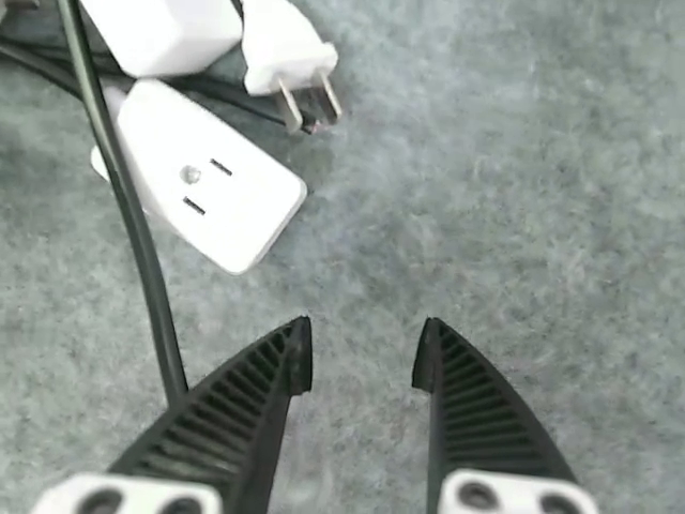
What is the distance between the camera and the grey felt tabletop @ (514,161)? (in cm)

14.9 centimeters.

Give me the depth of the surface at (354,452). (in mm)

156 millimeters.

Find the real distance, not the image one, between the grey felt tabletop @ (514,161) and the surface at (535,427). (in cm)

8.7 centimeters.

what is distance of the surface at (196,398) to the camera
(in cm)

9.4 centimeters.

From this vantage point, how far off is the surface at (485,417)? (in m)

0.094 meters.

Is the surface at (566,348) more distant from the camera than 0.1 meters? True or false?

True.

